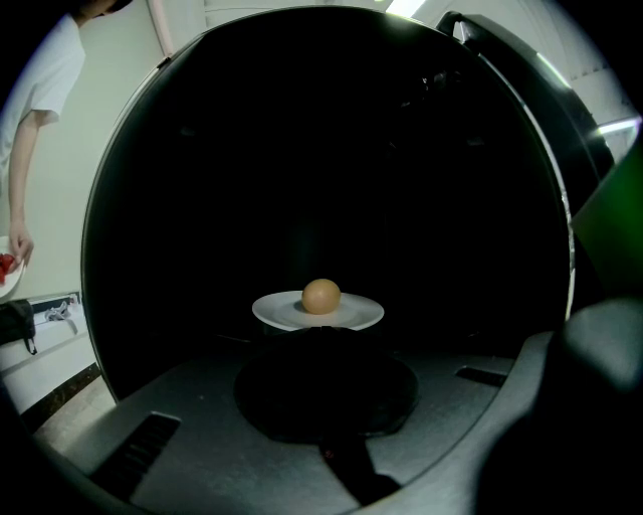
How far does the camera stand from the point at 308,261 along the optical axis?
330 mm
